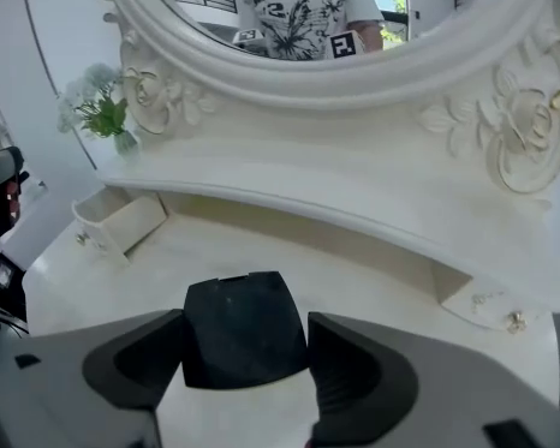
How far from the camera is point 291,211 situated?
0.152 meters

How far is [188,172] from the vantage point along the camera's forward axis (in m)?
0.188

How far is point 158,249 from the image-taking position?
22.1 cm

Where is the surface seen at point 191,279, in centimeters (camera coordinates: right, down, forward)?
(-10.4, 6.7, 19.4)

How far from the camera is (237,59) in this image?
157 mm

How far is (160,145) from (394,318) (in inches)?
17.01

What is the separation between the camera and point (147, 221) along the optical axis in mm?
228

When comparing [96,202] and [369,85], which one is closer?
[369,85]

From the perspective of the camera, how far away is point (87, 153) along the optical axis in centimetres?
51.0

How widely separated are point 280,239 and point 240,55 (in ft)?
0.744

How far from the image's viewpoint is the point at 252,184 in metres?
0.164

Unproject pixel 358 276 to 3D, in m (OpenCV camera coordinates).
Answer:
(0.090, 0.059, 0.200)

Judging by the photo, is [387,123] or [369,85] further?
[387,123]

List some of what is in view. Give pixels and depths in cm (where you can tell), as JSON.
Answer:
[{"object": "vanity", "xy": [385, 234], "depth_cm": 13.0}, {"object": "black case", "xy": [242, 345]}]

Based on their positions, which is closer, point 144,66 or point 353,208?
point 353,208

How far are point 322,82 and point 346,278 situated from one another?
205mm

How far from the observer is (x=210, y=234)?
0.792 feet

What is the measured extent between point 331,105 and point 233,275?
21.4 centimetres
